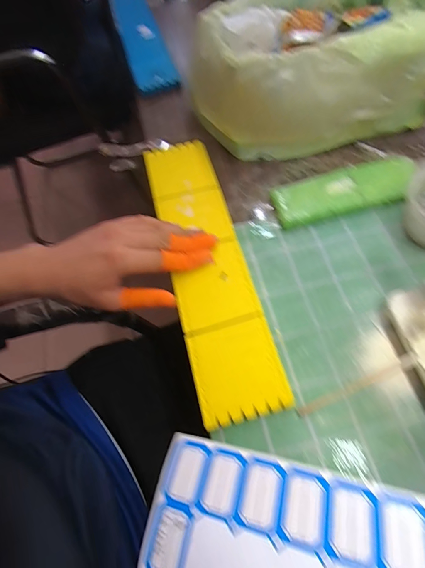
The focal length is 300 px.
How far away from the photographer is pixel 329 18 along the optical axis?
0.38 m

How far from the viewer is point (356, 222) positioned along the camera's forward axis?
354mm

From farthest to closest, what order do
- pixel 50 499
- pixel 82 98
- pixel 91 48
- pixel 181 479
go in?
1. pixel 82 98
2. pixel 91 48
3. pixel 50 499
4. pixel 181 479

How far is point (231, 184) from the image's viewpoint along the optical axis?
395 mm

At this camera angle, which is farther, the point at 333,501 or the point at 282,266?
the point at 282,266

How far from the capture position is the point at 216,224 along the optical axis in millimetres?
353

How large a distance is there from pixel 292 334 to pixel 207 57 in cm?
33.7

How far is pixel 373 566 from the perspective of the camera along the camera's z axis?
119 mm

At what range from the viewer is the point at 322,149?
41.3 cm

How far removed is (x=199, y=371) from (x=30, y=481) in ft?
0.55

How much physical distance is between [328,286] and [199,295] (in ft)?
0.45

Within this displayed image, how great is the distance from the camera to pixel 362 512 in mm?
131

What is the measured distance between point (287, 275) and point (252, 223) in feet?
0.25

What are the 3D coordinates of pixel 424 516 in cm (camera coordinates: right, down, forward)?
(8.8, 9.6, 12.6)

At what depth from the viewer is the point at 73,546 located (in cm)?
24.7

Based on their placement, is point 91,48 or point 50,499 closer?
point 50,499

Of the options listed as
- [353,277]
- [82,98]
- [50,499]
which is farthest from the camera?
[82,98]

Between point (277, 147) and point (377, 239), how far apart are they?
0.18 meters

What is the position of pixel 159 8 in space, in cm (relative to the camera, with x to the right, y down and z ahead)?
(-10.9, -56.8, 63.0)

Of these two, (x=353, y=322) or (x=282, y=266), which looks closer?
(x=353, y=322)

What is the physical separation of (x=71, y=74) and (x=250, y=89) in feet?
1.98

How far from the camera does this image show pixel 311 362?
29.0 cm

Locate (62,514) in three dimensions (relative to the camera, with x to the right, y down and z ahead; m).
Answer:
(-0.126, 0.194, 0.256)
